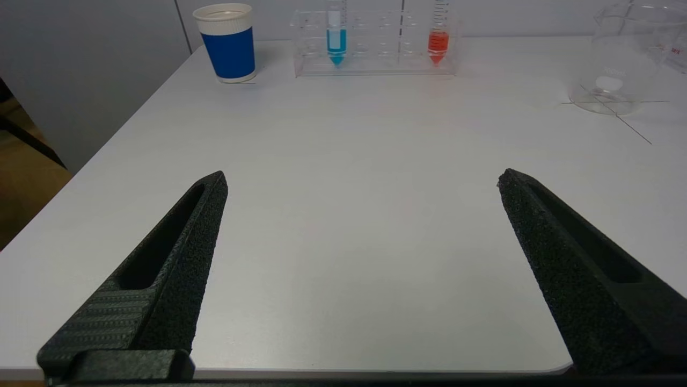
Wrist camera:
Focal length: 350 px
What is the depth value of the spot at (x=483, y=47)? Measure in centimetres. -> 59.9 centimetres.
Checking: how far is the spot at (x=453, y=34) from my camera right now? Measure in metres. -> 0.510 metres.
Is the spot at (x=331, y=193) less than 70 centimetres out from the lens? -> Yes.
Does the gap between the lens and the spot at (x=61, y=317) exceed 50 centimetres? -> No.
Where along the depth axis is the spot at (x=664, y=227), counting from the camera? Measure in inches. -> 11.2 inches.
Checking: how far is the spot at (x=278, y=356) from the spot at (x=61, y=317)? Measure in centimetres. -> 16.0 centimetres.
